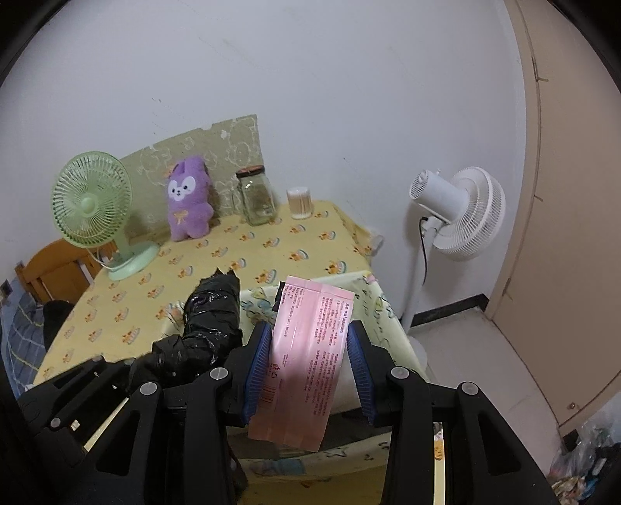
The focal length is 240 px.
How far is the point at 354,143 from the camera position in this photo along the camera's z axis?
0.61 metres

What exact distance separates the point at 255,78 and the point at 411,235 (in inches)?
28.37

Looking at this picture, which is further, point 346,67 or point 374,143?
point 374,143

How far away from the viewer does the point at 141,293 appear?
404 millimetres

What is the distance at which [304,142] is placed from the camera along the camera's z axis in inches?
23.46

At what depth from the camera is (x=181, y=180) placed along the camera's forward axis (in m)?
0.54

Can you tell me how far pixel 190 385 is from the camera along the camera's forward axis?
0.228 feet

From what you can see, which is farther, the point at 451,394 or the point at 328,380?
the point at 328,380

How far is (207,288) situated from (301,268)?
0.28 m

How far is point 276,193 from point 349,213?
0.24 metres

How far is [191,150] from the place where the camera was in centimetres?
55.7

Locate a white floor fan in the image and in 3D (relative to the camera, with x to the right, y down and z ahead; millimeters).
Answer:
[458, 210], at (406, -155, 542)

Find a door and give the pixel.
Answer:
(563,194)

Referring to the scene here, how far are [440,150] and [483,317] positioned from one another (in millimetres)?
979

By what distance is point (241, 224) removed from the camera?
611 millimetres

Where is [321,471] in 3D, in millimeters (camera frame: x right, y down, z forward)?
(6, 104, 89)

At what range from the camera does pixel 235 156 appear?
59.1 cm

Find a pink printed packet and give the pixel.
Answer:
(314,311)

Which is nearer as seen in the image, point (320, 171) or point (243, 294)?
point (243, 294)

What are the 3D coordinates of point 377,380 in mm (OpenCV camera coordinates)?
(24, 39, 74)
